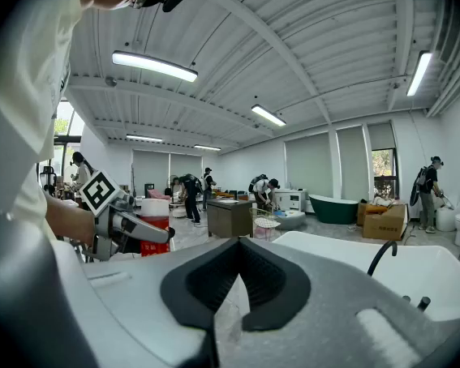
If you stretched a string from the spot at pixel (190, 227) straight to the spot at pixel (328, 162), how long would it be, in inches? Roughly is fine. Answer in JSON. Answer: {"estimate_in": 154}
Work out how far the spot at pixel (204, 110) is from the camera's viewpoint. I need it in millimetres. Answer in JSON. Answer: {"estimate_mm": 2275}
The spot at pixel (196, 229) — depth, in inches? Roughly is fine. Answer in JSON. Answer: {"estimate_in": 104}
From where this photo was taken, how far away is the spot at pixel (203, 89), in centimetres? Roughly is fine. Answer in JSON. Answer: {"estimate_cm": 187}
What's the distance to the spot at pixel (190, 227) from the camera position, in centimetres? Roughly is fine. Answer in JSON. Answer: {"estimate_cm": 268}
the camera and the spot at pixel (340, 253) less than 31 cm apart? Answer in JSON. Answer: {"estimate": false}
